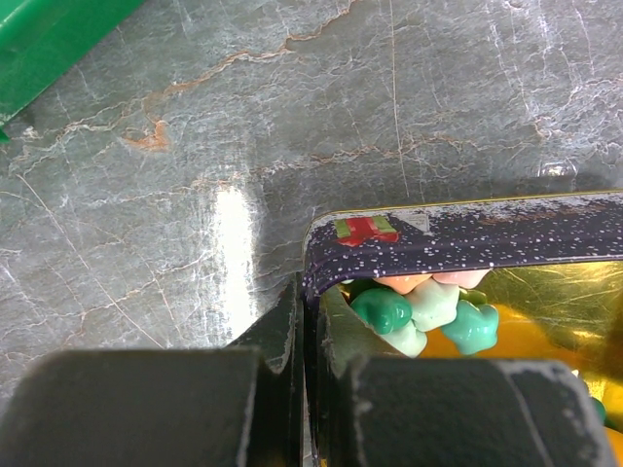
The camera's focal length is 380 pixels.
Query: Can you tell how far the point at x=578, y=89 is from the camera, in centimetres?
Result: ~16.7 centimetres
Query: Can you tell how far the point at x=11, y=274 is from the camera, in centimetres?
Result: ~16.8 centimetres
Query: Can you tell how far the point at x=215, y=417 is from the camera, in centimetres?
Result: ~3.0 centimetres
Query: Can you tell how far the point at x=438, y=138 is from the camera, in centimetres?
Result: ~16.8 centimetres
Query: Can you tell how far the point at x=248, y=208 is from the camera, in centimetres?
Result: ~16.9 centimetres
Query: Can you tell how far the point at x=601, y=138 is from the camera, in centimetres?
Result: ~17.2 centimetres
